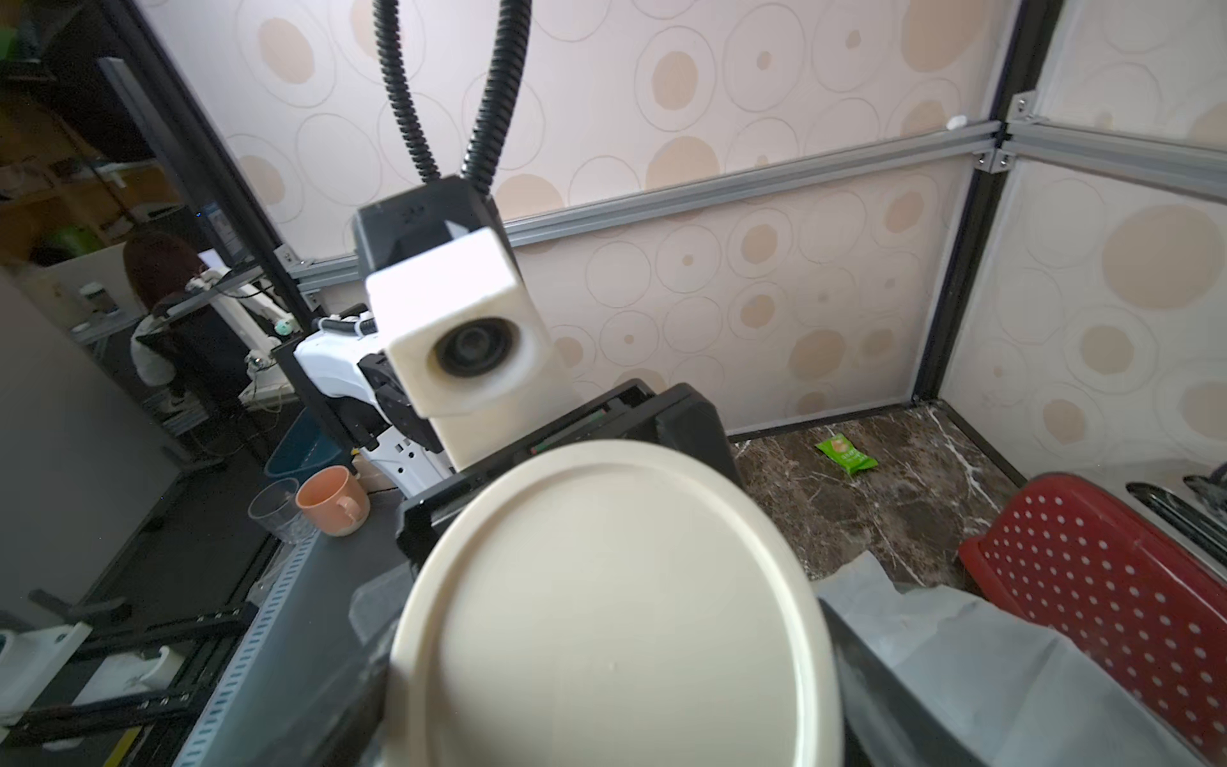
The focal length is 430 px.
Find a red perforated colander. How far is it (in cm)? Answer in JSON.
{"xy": [1071, 563], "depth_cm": 42.8}
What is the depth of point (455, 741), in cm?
7.4
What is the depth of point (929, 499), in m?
0.645
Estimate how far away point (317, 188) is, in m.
0.574
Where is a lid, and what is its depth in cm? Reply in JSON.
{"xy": [611, 629], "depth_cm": 7.9}
